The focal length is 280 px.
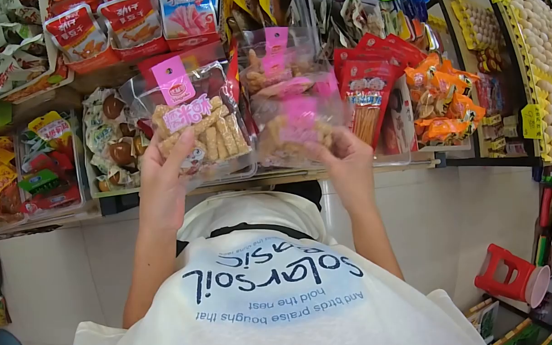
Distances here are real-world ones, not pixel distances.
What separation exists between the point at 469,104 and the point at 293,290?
20.11 inches

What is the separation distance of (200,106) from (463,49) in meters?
1.51

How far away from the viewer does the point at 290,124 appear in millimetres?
370

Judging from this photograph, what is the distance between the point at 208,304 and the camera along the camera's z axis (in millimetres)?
219

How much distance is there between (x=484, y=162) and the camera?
1.17 meters

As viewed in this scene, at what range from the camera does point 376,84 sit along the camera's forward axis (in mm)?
471

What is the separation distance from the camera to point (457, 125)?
0.45 meters

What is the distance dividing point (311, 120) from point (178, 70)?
0.17 m

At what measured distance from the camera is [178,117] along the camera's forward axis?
0.29 metres

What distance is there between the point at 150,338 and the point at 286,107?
304 millimetres

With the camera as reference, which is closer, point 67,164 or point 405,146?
point 67,164

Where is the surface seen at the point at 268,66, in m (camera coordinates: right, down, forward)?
(-0.009, -0.164, 0.410)

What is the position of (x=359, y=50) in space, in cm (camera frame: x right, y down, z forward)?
(14.3, -21.2, 43.6)

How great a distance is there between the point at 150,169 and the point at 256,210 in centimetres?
19.4

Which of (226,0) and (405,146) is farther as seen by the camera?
(405,146)

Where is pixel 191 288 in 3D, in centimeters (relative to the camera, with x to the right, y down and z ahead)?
(-7.9, 10.7, 23.8)

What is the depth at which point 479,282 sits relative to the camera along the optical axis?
5.764 ft

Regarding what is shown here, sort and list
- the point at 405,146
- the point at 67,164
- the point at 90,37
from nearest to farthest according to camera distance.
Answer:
the point at 90,37
the point at 67,164
the point at 405,146

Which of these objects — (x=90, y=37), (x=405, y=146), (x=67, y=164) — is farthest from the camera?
(x=405, y=146)

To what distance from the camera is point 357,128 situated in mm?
525

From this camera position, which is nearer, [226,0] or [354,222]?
[354,222]

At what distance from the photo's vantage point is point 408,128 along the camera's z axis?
1.684 feet

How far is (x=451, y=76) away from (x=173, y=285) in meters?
0.57
